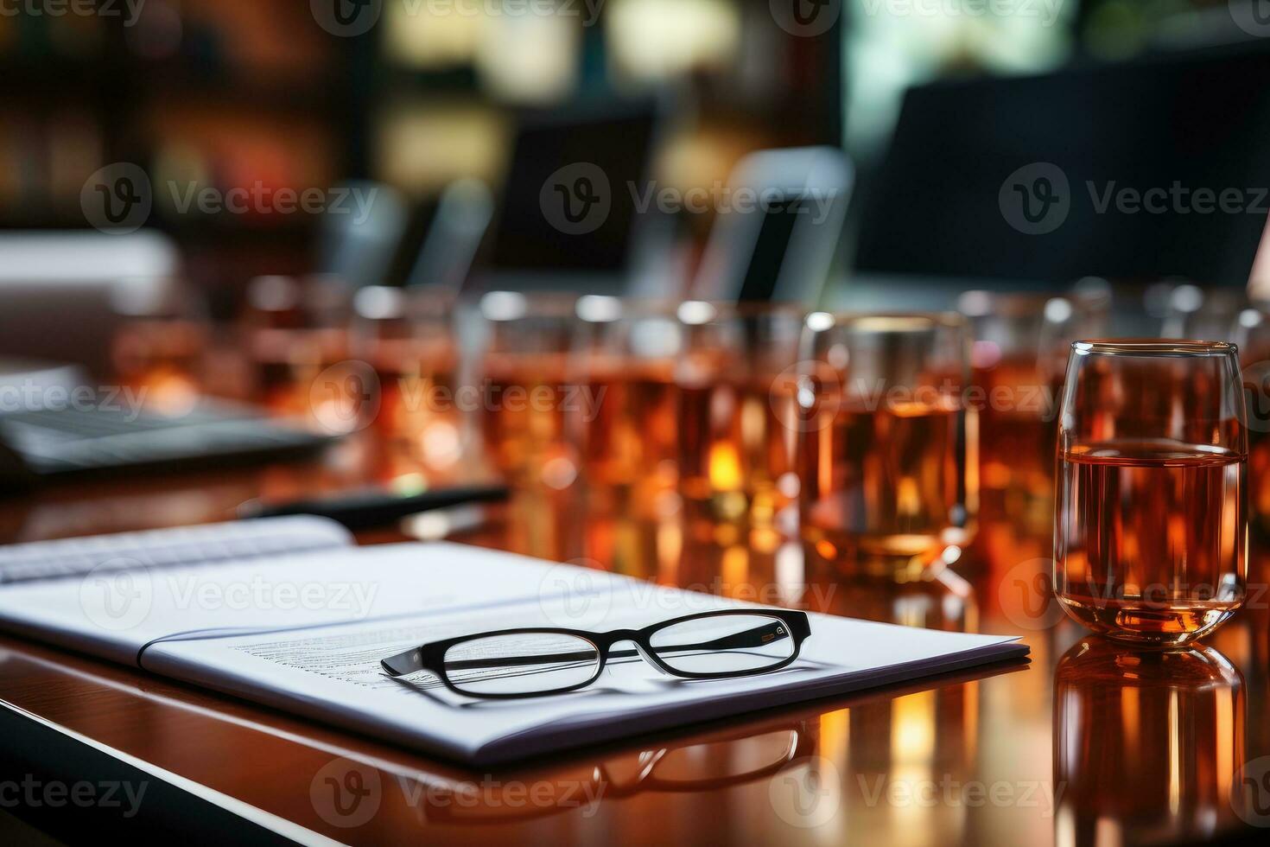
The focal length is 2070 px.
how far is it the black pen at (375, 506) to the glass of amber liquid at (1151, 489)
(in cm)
I get 41.0 centimetres.
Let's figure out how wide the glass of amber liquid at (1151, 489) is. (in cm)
roughly 6.1 centimetres
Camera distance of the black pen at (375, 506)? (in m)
Its depth is about 0.963 metres.
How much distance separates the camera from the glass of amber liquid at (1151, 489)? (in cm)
I'd estimate 67.3 centimetres.
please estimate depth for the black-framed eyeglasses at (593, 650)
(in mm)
The black-framed eyeglasses at (593, 650) sits about 620 millimetres away.
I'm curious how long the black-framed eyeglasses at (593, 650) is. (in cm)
Probably 13.1 centimetres.
